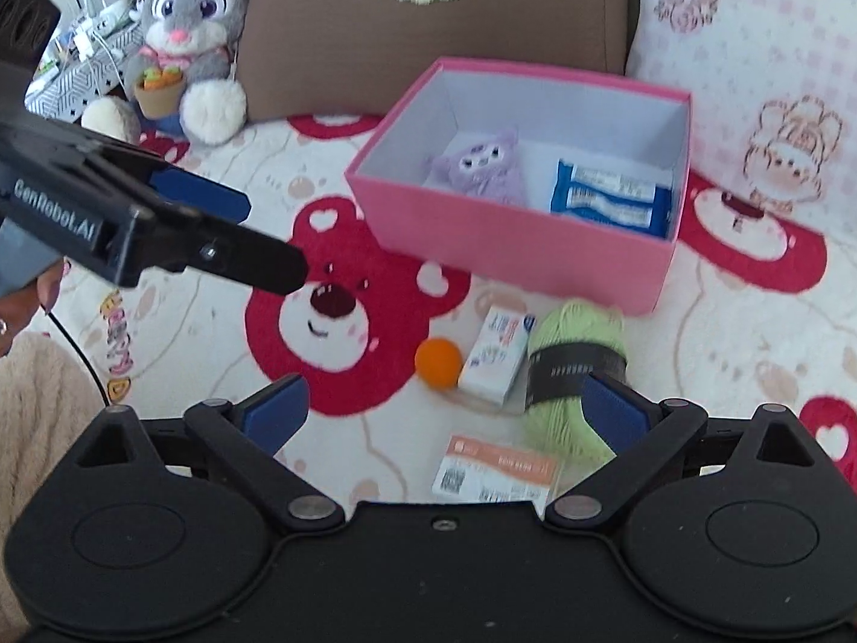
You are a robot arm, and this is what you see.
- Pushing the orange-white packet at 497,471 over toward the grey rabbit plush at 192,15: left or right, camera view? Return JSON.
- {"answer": "left"}
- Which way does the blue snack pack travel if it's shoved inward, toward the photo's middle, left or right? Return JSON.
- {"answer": "left"}
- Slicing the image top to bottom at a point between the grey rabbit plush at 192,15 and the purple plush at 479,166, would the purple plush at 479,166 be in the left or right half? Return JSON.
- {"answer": "right"}
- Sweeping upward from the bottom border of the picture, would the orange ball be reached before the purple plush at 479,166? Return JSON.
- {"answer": "yes"}
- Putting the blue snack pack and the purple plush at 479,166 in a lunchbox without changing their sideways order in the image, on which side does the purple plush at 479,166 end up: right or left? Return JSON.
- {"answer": "left"}
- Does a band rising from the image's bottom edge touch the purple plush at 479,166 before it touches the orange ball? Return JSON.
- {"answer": "no"}
